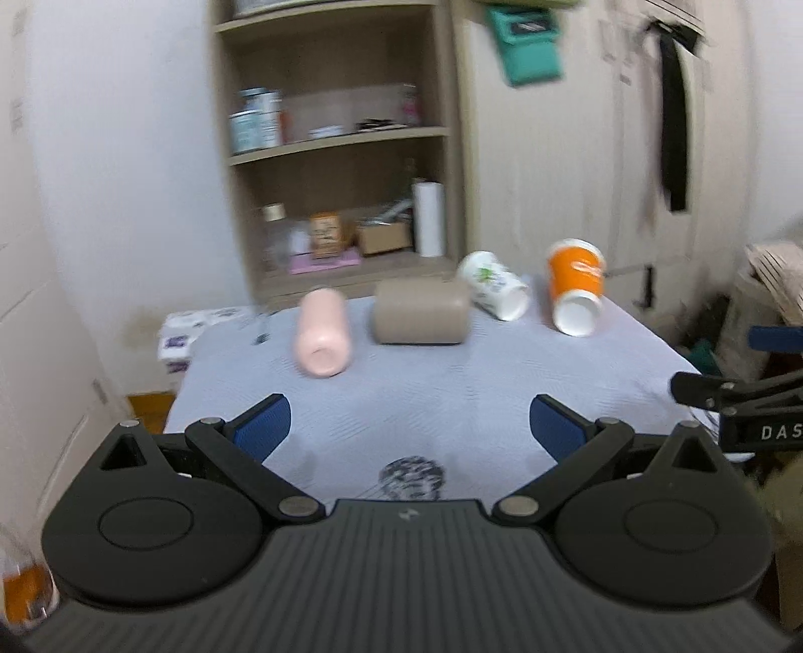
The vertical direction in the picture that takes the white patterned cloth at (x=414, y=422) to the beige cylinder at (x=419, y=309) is up.
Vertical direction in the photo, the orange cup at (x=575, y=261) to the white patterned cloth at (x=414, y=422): down.
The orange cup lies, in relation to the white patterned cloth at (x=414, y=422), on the right side of it in the image.
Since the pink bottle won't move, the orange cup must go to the left in the image to meet it.
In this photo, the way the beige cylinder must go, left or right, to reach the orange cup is right.
